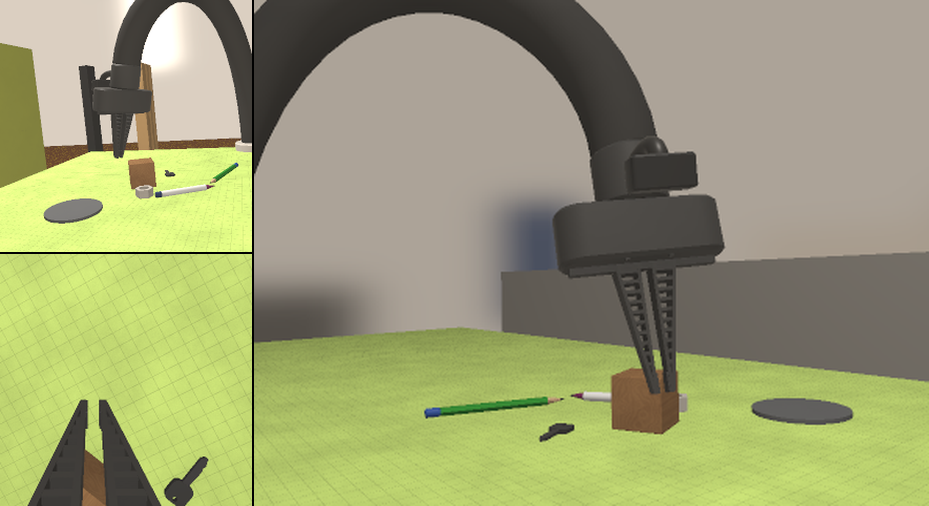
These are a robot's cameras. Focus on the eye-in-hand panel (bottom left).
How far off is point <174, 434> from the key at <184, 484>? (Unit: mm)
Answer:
40 mm.
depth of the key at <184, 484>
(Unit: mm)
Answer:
201 mm.
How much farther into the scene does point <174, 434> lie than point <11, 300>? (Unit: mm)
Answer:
31 mm.
